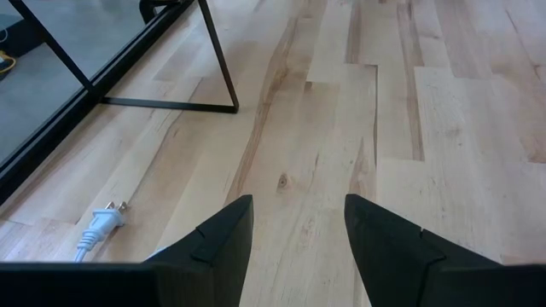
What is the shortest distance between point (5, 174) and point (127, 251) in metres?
0.171

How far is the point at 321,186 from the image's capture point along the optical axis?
252 mm

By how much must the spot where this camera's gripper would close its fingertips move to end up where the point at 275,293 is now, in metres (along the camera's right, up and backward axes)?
(-0.010, -0.080, -0.089)

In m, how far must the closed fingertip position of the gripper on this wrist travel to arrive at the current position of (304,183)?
0.148

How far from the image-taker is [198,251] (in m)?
0.062

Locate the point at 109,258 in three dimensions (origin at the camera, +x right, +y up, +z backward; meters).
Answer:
(-0.139, -0.086, -0.229)

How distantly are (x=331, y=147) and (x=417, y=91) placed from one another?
0.434 feet

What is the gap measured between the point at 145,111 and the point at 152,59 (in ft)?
0.420

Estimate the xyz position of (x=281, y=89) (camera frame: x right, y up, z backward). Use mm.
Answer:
(7, 83, -346)

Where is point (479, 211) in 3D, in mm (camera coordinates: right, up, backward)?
(165, -45, -222)

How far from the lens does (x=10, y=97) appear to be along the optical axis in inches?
70.24

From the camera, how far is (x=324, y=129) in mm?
297

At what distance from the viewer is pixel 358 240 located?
0.302ft

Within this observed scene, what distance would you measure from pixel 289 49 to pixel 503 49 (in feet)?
0.915

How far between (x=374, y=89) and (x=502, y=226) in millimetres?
187

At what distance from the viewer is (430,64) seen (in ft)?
1.143

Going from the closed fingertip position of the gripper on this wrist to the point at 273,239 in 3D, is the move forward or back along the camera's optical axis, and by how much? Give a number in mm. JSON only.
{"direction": "forward", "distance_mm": 116}

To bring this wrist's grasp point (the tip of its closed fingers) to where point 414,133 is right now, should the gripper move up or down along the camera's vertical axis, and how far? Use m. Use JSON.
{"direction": "up", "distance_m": 0.042}

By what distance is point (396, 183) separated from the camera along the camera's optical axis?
0.246 meters

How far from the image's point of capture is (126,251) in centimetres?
23.1

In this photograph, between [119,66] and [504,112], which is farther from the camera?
[119,66]

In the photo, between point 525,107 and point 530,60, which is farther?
point 530,60

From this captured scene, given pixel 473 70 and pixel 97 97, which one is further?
pixel 97 97

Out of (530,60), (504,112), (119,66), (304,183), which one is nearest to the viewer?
(304,183)

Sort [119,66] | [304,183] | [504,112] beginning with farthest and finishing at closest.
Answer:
[119,66]
[504,112]
[304,183]

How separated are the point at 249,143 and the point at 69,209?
186mm

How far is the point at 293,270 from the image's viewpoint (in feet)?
0.683
